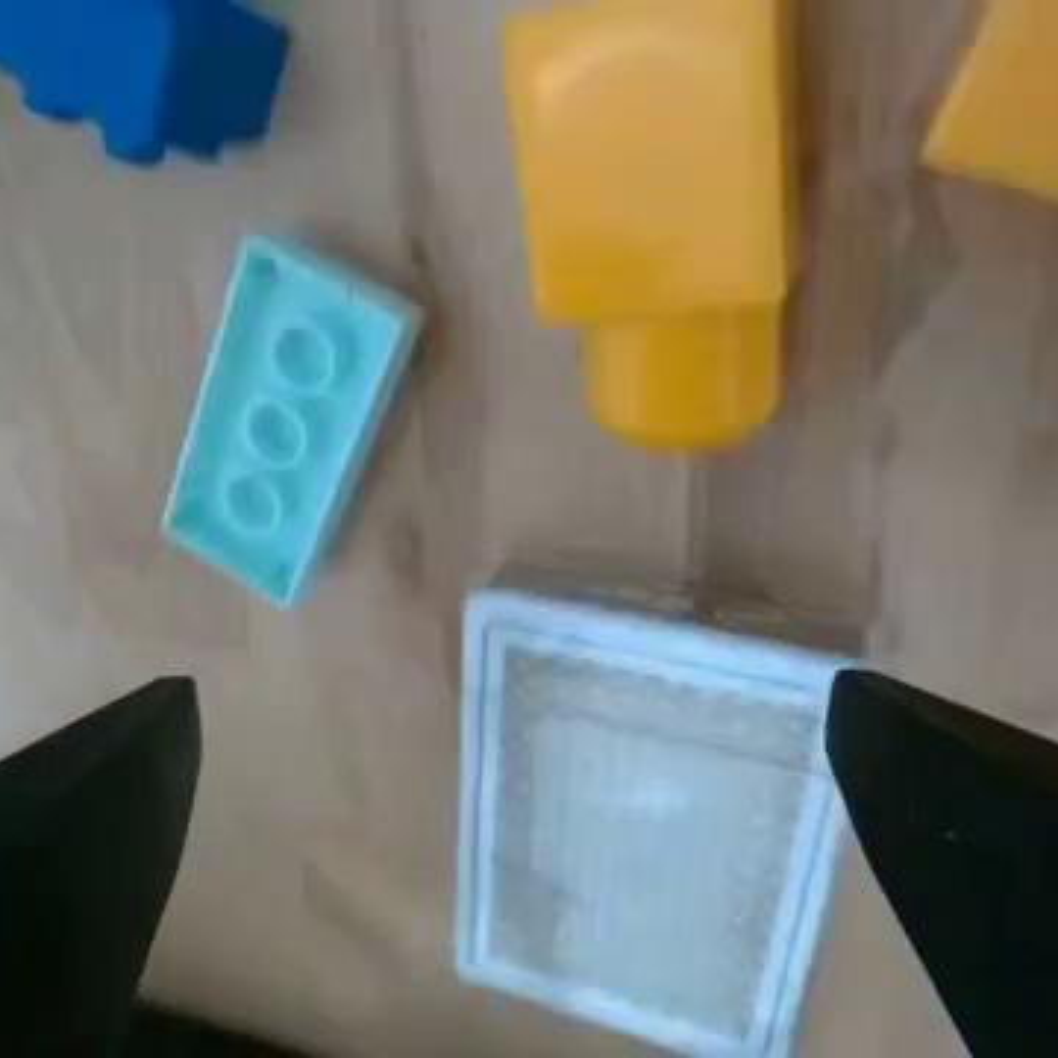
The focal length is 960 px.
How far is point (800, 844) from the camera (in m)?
0.176
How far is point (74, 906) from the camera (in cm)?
7.7
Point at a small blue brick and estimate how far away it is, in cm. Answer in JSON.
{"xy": [315, 333], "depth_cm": 17.7}
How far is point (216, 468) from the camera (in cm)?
20.4
